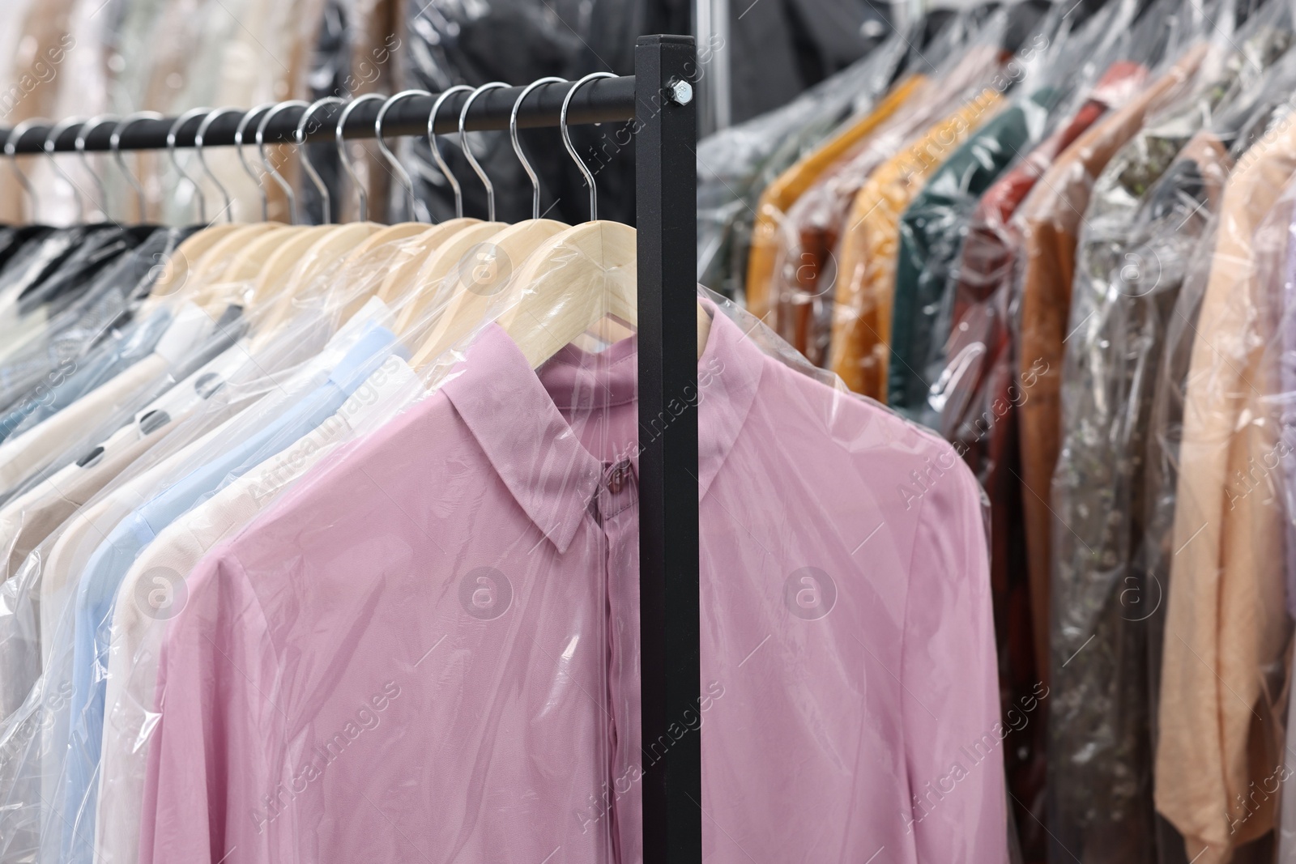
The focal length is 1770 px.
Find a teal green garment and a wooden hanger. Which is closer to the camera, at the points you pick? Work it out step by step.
Teal green garment: pixel (941, 248), depth ≈ 141.3 cm
Wooden hanger: pixel (573, 274), depth ≈ 103.6 cm
Comparison: 103.6 < 141.3
Answer: wooden hanger
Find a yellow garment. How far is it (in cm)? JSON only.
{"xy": [884, 245], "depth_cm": 145.5}
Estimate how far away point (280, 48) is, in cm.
187.5
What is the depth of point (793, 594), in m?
1.112
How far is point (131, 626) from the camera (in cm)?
95.5
